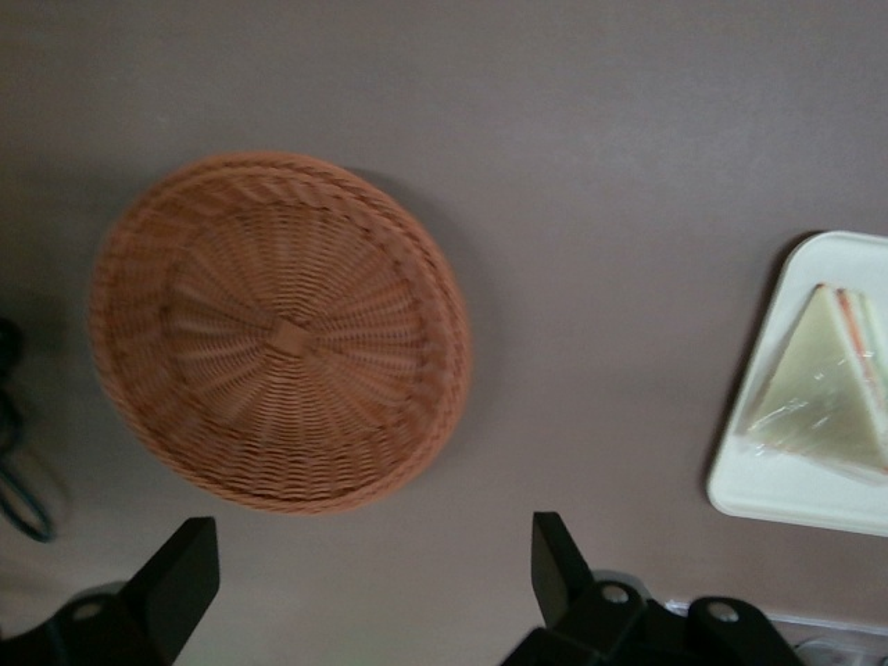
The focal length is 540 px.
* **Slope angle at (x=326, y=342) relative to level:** 1 deg
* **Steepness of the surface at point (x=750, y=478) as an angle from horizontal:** 2 deg
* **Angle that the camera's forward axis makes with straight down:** 18 deg
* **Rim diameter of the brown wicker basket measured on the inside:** 27.3 cm
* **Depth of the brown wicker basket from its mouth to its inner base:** 4.5 cm
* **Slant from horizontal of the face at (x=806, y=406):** 1 deg
